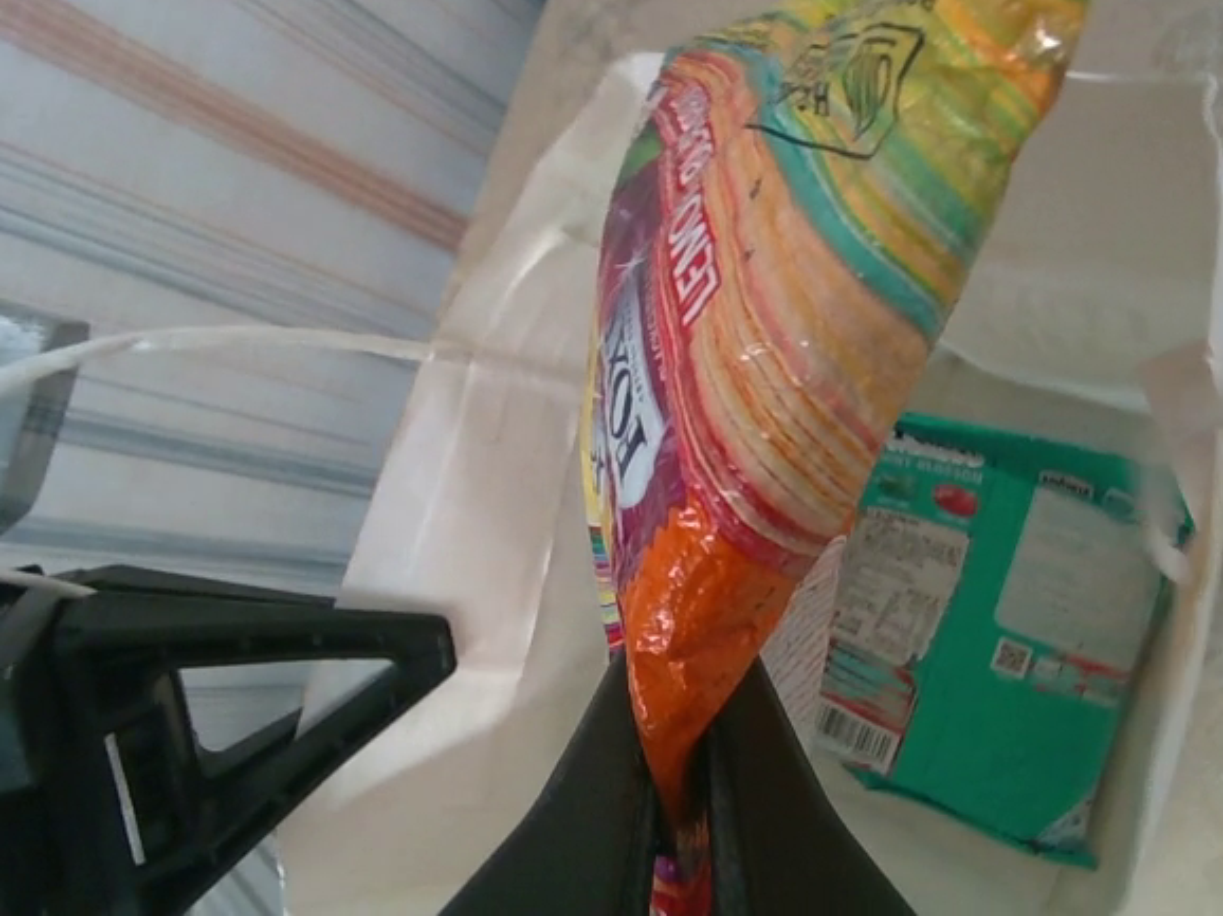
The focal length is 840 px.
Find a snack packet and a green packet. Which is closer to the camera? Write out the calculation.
Snack packet: at (815, 170), depth ≈ 8.0 cm
Green packet: at (1004, 597), depth ≈ 33.1 cm
Compare the depths: 8.0 < 33.1
Closer: snack packet
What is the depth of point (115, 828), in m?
0.15
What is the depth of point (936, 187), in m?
0.07
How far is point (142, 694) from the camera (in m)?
0.15
